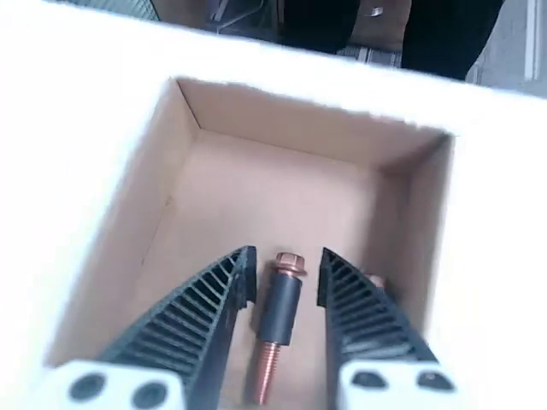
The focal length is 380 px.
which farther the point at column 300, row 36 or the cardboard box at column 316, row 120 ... the point at column 300, row 36
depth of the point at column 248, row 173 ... 24.6 cm
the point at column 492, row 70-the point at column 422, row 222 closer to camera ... the point at column 422, row 222
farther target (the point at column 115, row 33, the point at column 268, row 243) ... the point at column 115, row 33
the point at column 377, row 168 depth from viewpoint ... 24.1 cm
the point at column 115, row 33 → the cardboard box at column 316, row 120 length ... 18.6 cm
